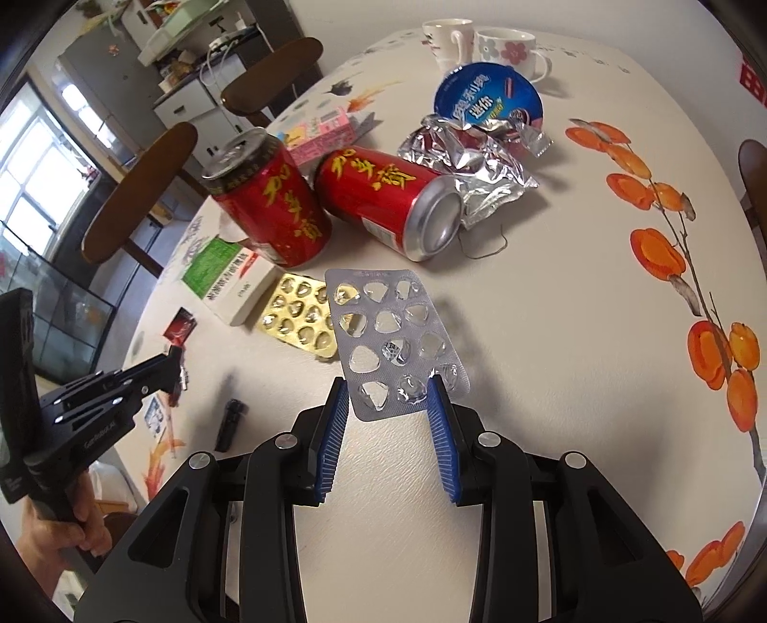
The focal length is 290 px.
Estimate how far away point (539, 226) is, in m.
0.207
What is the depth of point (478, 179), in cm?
21.8
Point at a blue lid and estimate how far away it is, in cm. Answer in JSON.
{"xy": [486, 98], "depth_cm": 19.6}
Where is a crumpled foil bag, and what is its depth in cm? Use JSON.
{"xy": [474, 158], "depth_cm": 21.8}
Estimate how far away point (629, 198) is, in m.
0.196
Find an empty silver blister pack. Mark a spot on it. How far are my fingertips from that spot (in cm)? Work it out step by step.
Where the fingertips would meet: pixel (390, 393), depth ≈ 12.9 cm
Empty silver blister pack: pixel (390, 335), depth ≈ 13.5 cm
Forward = object depth - fingertip depth = 13.5 - 12.9 = 0.6 cm
Right of the fingertips ≈ 0.0 cm
Down from the fingertips ≈ -2.6 cm
Total distance = sqrt(forward^2 + right^2 + down^2) = sqrt(0.6^2 + 0.0^2 + (-2.6)^2) = 2.7 cm
